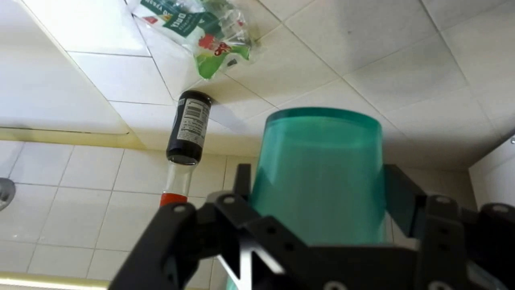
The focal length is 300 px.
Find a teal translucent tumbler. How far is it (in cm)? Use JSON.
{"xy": [317, 189], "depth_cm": 12.9}
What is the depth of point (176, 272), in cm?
9.3
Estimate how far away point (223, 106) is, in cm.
43.8
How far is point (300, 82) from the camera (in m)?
0.372
